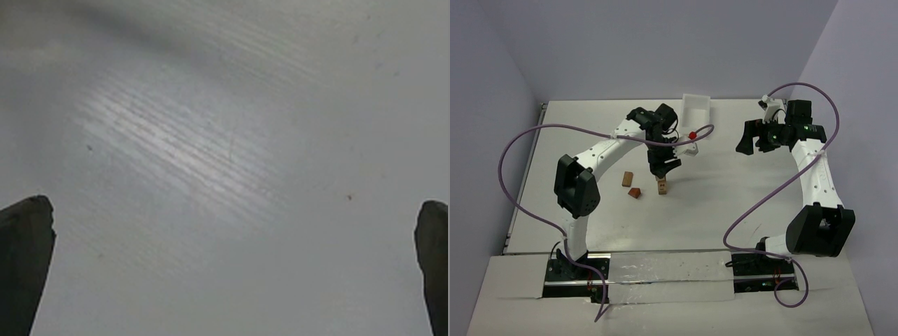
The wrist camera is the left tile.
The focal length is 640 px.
From the camera's viewpoint, the farther of the point at (432, 236) and the point at (353, 273) is the point at (353, 273).
The point at (353, 273) and the point at (432, 236) sit about two hundred seventeen millimetres from each other.
The estimated distance from the point at (31, 236) to the point at (156, 309) is two hundred sixty-three millimetres.
The actual distance between the point at (277, 233) and the point at (346, 310) is close to fifty-seven millimetres.
The camera's distance to the point at (346, 310) comes out to three hundred forty-nine millimetres.
In this image, the depth of the point at (31, 236) is roughly one hundred forty millimetres.
From the viewpoint of this photo, the point at (171, 73) is three hundred seventy millimetres away.
